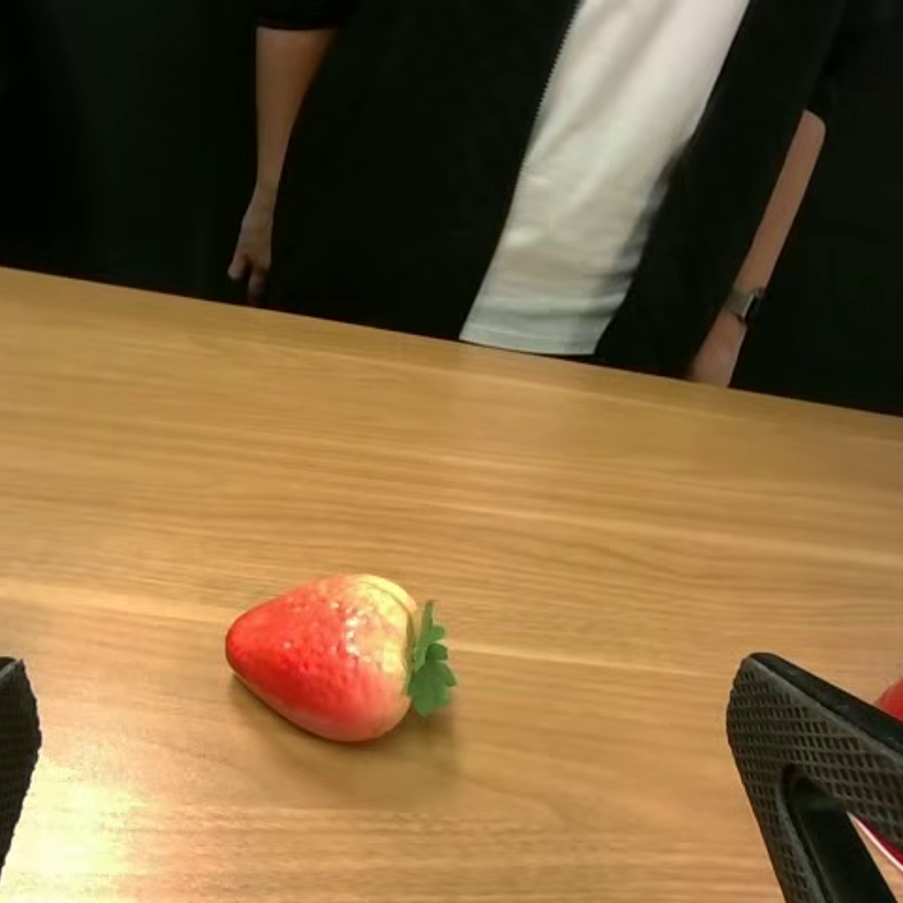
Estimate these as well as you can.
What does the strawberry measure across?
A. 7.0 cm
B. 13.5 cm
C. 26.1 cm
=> A. 7.0 cm
